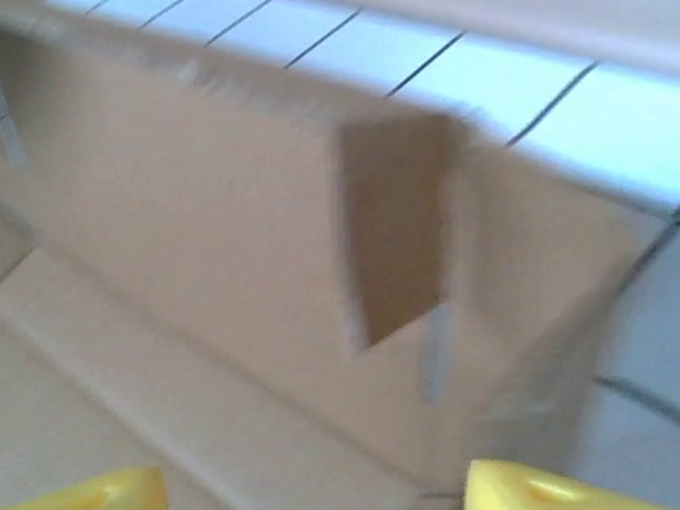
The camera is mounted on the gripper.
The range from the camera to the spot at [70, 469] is 0.298 metres.
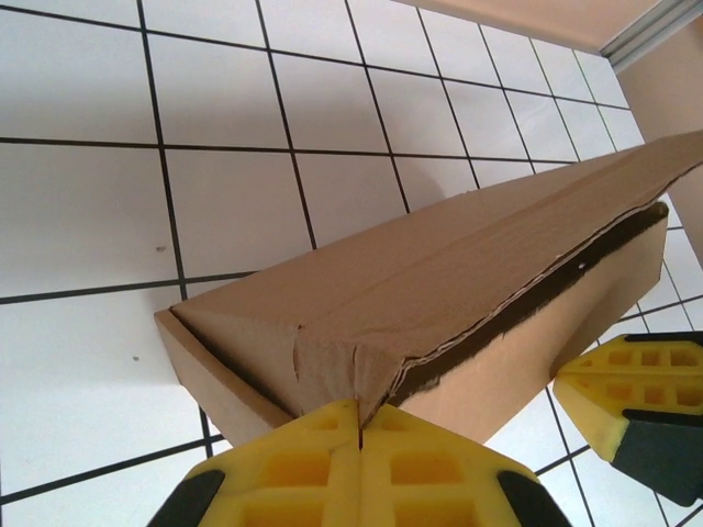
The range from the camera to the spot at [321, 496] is 0.059 metres.
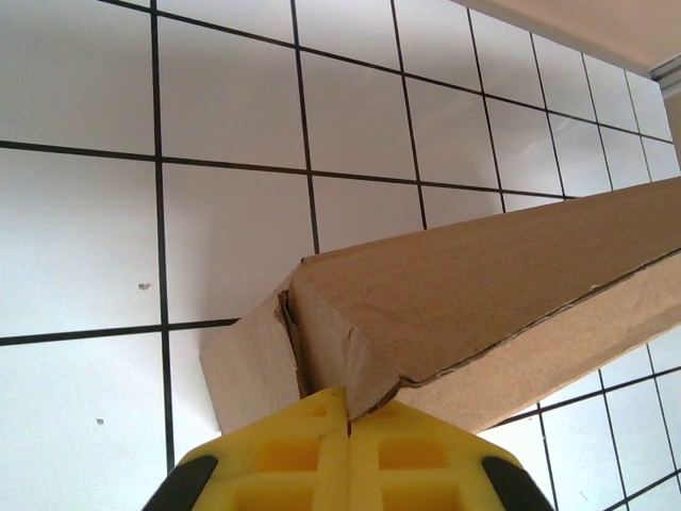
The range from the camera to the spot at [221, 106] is 0.277 metres.
